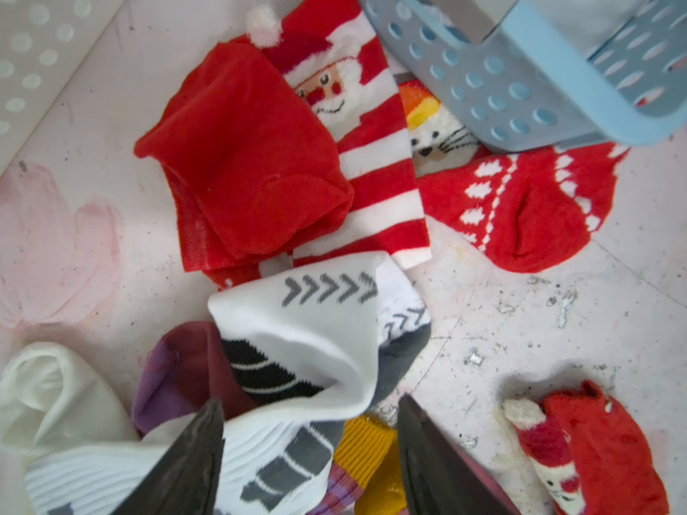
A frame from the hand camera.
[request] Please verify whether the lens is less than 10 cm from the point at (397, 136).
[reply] no
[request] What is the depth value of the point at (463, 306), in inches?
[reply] Close to 8.2 in.
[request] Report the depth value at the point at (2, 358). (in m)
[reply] Somewhere near 0.171 m.
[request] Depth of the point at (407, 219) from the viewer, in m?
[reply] Close to 0.157 m.
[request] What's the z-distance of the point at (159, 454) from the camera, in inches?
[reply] I'd say 5.3 in.
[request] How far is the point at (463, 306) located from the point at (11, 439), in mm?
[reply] About 292 mm.
